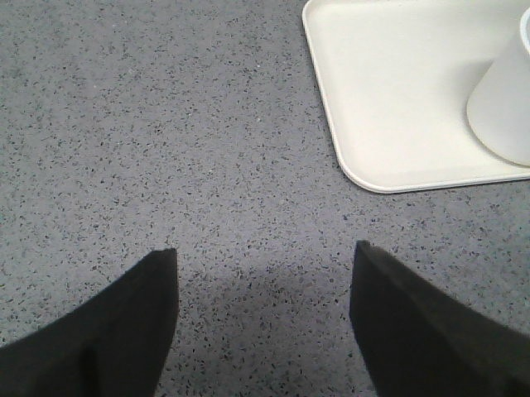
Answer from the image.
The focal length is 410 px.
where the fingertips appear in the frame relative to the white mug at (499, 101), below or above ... Below.
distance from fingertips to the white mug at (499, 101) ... 10.2 inches.
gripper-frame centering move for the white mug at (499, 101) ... Right by 6.7 inches, up by 0.9 inches.
